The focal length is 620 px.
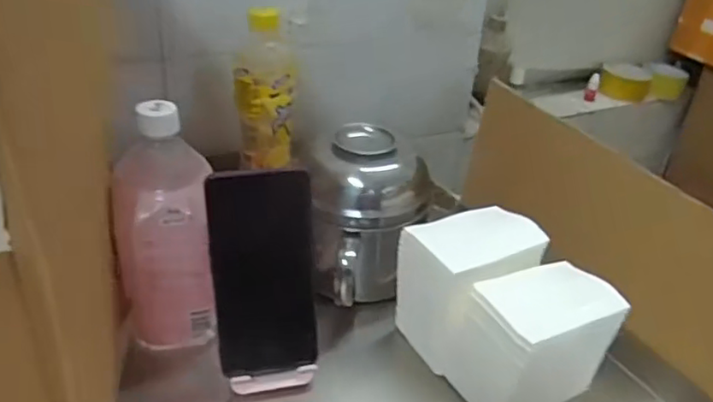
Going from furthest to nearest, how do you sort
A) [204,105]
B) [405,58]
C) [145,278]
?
[405,58], [204,105], [145,278]

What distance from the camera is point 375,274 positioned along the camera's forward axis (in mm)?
595

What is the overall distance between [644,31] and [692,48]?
0.092m

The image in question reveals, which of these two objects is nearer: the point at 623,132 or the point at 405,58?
the point at 405,58

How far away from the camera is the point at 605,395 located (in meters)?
0.514

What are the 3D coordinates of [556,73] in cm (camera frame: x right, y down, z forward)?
(40.0, -25.3, 123.4)

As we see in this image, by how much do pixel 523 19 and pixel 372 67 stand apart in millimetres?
558

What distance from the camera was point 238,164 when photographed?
0.717 m

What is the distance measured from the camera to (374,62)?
77.5 centimetres

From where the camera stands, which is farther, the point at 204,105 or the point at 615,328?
the point at 204,105

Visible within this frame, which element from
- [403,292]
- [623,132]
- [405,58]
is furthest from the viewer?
[623,132]

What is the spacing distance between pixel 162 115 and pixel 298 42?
0.310m

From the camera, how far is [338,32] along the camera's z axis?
0.741 m

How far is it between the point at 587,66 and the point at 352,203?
0.853 metres

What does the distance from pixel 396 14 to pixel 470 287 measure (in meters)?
0.438

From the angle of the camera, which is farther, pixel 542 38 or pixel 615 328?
pixel 542 38

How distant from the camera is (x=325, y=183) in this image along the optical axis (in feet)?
1.836

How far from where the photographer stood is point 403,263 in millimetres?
522

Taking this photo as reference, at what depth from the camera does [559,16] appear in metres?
1.193

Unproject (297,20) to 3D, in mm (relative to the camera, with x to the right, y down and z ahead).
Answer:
(-69, -210, 719)

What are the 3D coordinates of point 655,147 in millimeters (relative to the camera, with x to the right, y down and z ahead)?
(595, -106, 1232)

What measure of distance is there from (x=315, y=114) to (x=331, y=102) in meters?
0.026

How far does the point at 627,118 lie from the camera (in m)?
1.157
